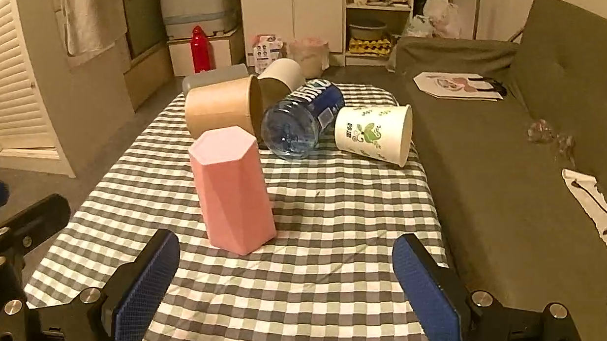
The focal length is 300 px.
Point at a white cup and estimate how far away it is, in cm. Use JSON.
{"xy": [376, 132], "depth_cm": 31.8}
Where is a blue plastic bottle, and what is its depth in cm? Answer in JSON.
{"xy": [291, 130], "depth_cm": 34.3}
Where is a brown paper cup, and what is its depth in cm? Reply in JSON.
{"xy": [231, 103], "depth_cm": 35.3}
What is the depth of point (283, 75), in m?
0.426
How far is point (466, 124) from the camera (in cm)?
79.2
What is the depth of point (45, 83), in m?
0.943
